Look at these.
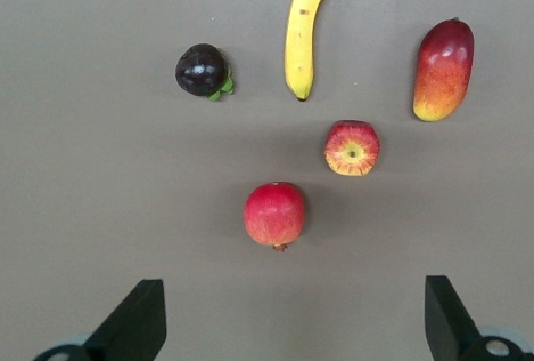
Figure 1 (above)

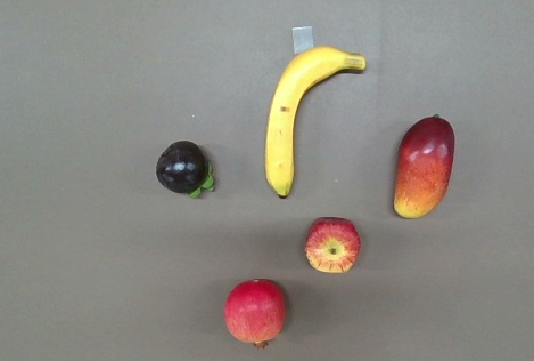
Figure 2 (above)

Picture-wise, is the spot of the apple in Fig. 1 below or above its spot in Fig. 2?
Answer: above
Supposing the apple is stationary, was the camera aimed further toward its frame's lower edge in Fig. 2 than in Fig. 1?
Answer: no
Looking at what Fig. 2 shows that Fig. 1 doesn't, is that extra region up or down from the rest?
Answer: up
